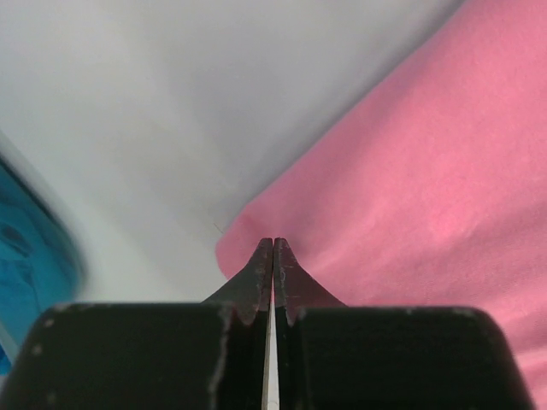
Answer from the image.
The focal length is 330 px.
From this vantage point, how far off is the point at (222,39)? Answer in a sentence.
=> Measured from the camera, the point at (222,39) is 0.140 m away.
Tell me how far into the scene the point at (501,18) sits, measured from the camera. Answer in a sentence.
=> Relative to the camera, the point at (501,18) sits at a depth of 0.098 m.
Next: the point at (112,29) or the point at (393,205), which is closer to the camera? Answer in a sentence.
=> Between the point at (393,205) and the point at (112,29), the nearer to the camera turns out to be the point at (393,205).
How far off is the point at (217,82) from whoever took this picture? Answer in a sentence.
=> The point at (217,82) appears at a camera distance of 0.149 m.
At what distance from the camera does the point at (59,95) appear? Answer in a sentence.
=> Looking through the camera, the point at (59,95) is about 0.192 m away.
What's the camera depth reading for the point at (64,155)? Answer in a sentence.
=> The distance from the camera to the point at (64,155) is 0.213 m.
